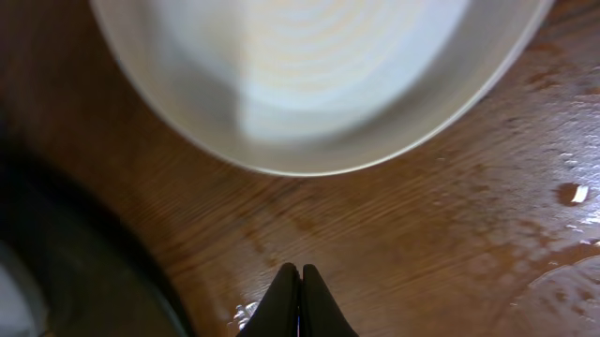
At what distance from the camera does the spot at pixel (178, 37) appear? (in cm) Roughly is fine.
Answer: 16 cm
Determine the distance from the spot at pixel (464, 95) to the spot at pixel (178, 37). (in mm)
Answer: 137 mm
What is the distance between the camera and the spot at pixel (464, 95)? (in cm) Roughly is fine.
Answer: 12 cm
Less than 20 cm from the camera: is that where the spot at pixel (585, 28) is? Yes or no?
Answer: yes
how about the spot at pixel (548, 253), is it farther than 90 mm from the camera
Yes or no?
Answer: yes
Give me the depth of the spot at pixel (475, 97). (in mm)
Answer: 115 mm
